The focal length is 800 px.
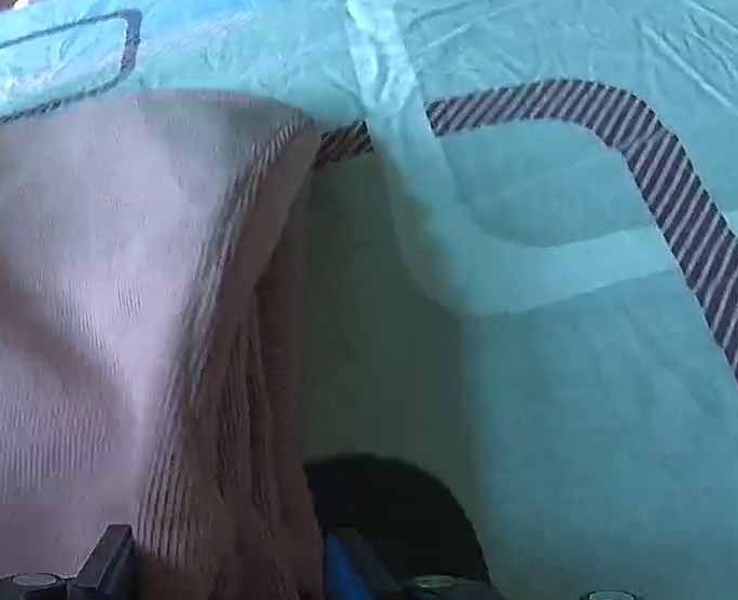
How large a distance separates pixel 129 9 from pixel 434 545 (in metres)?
0.382

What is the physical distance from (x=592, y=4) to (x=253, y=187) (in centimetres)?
24.9

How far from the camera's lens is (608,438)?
205 millimetres

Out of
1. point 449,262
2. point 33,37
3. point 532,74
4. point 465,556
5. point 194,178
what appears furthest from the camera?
point 33,37

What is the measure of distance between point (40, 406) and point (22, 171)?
0.348 ft

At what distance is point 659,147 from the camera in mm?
286

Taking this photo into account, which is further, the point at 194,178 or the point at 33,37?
the point at 33,37

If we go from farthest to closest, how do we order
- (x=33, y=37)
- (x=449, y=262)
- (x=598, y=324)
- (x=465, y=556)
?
(x=33, y=37), (x=449, y=262), (x=598, y=324), (x=465, y=556)

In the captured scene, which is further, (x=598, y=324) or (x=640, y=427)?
(x=598, y=324)

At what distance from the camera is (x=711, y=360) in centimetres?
21.7

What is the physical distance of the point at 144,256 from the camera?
194mm

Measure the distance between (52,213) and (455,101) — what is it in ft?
0.559

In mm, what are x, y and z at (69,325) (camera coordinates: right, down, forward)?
(-73, 6, 189)

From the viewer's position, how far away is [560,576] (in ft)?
0.593

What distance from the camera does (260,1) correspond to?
0.421 metres

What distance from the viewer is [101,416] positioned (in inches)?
6.60

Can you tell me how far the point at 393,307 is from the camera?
0.816 feet

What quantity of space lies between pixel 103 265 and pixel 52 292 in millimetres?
16

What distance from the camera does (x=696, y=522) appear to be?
0.185 metres

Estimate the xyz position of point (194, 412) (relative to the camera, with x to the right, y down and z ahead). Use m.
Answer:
(-0.033, 0.022, 0.152)

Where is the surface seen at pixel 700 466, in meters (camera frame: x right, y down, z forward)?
(0.088, 0.041, 0.195)

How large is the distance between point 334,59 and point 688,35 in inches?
6.57

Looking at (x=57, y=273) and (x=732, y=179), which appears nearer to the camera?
(x=57, y=273)
